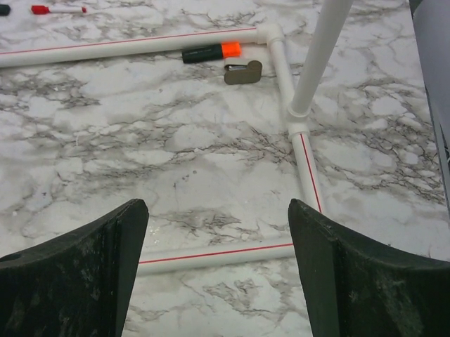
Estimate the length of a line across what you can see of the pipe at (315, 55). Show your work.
True size ≈ 2.3 cm
Opposite edges: (308, 52), (328, 60)
Size in the image = √((328 - 308)² + (60 - 52)²) = 22 px
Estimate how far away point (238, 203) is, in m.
0.397
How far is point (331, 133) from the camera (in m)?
0.440
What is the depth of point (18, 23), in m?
0.540
